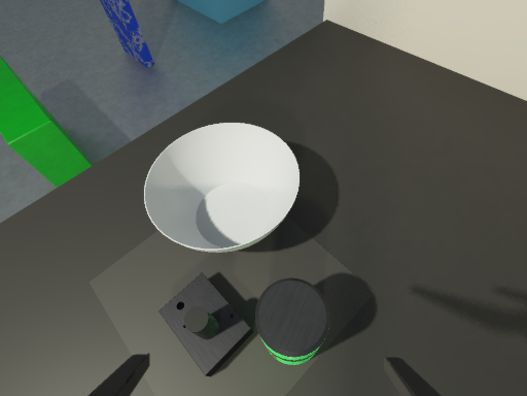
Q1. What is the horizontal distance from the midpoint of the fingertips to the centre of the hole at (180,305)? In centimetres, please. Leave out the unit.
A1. 15.2

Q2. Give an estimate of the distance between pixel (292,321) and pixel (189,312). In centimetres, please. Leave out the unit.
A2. 11.5

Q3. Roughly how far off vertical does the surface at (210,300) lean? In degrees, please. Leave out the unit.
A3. 90

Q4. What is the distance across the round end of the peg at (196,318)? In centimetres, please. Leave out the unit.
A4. 2.6

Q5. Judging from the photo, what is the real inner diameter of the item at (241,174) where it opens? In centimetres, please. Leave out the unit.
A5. 20.9

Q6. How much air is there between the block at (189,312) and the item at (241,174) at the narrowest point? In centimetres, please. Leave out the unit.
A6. 3.2

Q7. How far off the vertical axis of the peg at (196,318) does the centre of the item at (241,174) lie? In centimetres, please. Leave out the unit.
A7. 17.9

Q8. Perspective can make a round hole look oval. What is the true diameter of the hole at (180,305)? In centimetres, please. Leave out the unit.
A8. 1.0

